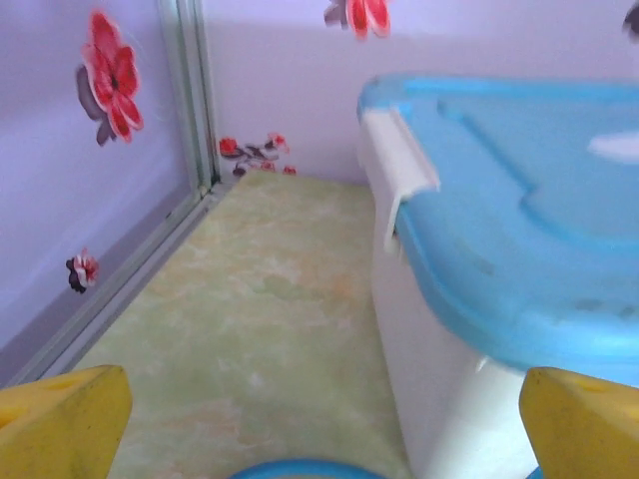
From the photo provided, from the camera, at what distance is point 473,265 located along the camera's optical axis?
120mm

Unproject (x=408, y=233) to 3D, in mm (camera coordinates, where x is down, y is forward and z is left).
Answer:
(-2, 149, -34)

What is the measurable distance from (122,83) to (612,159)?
415 mm

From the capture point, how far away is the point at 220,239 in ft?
1.37

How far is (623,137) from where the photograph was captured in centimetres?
21.1

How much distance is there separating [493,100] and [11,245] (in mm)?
374

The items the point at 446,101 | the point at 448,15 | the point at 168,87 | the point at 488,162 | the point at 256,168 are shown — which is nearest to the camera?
the point at 488,162

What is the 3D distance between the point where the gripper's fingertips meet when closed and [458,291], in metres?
0.05

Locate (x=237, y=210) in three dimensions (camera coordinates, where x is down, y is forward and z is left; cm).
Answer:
(-3.4, 46.3, 9.7)

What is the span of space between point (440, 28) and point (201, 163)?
1.110 ft

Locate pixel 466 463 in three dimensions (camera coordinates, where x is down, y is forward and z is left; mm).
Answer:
(105, 182, -69)

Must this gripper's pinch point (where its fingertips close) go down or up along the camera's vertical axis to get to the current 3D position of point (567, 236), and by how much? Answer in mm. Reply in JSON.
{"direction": "up", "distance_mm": 31}

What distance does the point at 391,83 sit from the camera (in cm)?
26.6

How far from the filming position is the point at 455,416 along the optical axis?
16.6cm

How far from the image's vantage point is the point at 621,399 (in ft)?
0.24

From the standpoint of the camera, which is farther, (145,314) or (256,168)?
(256,168)

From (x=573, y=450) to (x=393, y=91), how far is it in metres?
0.23

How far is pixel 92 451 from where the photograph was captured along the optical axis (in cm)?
8.1

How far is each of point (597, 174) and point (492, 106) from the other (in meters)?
0.09

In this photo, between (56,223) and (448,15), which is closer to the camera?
(56,223)

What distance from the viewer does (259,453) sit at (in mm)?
243

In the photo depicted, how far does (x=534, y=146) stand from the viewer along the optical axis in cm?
19.7

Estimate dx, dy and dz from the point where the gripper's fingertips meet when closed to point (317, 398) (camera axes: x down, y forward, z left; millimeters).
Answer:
(83, 180, 3)

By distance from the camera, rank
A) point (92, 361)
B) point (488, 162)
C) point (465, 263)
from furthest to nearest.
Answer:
1. point (92, 361)
2. point (488, 162)
3. point (465, 263)

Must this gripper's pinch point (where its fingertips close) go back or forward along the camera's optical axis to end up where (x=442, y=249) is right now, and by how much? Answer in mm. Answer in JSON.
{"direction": "forward", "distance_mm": 34}

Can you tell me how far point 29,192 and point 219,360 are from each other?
20.6 cm

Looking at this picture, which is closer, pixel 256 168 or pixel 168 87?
pixel 168 87
